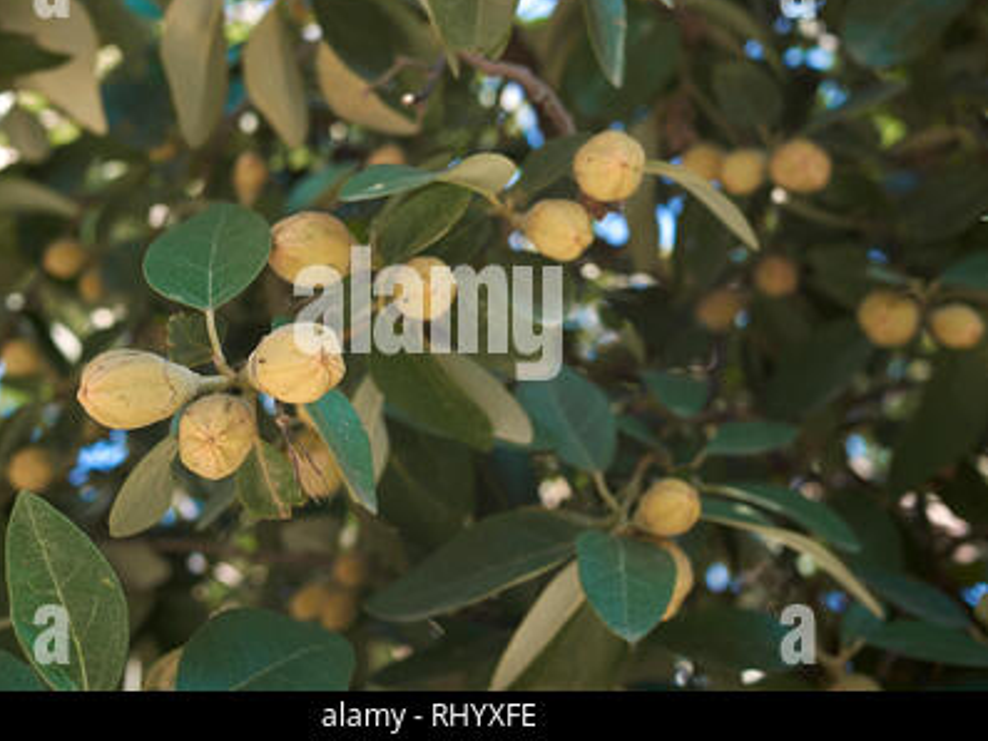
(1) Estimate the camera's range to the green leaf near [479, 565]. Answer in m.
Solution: roughly 0.492 metres
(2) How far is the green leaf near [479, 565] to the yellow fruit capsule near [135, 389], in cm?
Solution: roughly 12.7 centimetres
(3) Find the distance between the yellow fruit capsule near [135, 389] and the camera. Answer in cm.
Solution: roughly 39.9 centimetres
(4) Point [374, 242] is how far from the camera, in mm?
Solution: roughly 448 millimetres
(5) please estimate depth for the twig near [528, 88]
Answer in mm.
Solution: roughly 500 millimetres
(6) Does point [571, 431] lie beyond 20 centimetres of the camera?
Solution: yep
